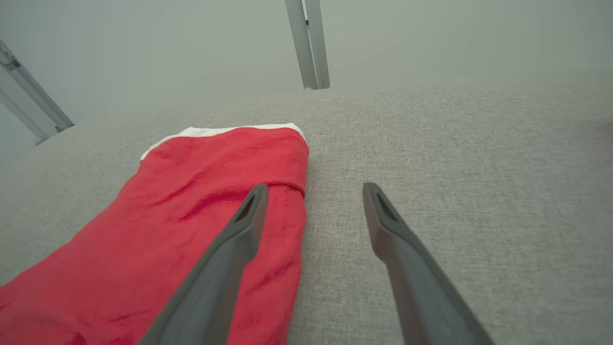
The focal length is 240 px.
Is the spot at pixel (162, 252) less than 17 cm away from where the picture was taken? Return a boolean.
True

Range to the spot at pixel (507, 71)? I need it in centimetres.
It's 52.4 cm away.

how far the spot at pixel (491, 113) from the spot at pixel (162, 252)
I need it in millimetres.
It's about 276 mm.

